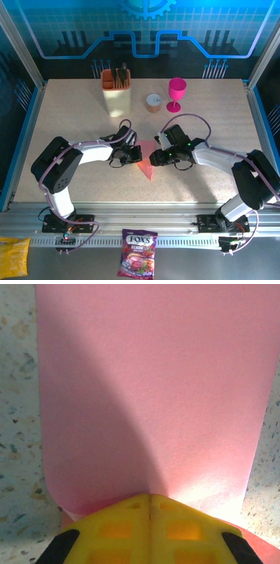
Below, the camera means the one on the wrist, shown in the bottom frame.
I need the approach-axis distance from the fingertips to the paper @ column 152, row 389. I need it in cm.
1.2 cm
